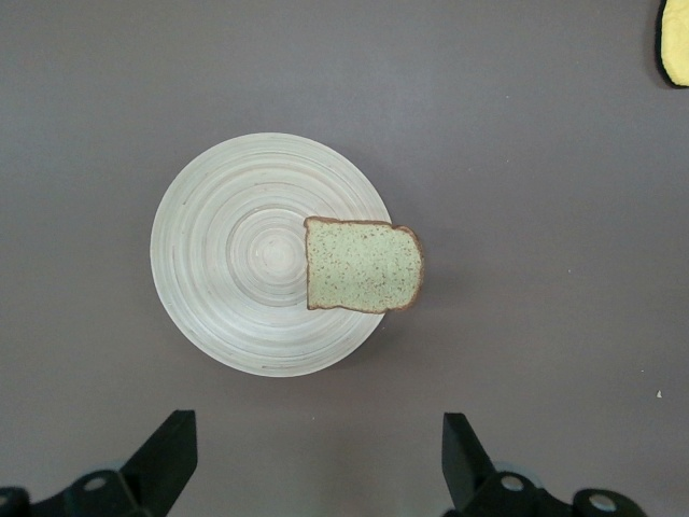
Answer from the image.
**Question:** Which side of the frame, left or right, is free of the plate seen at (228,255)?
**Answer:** right

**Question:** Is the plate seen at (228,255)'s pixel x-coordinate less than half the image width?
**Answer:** yes

